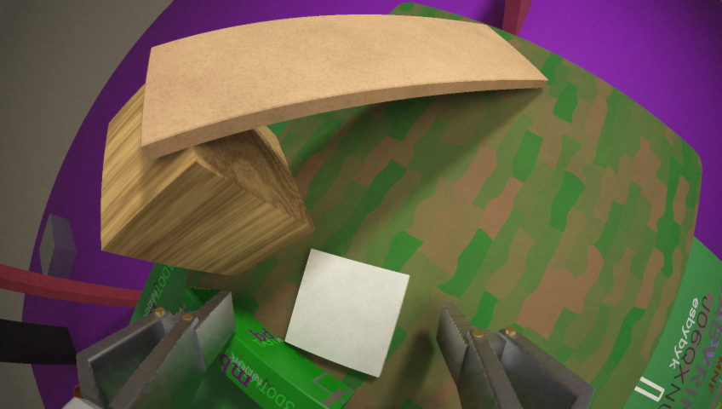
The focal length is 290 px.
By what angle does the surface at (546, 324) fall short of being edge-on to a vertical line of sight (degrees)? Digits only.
90
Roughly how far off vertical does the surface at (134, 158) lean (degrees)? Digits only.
90
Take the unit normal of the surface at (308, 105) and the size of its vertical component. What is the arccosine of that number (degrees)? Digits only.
89
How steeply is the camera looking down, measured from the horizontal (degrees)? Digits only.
67
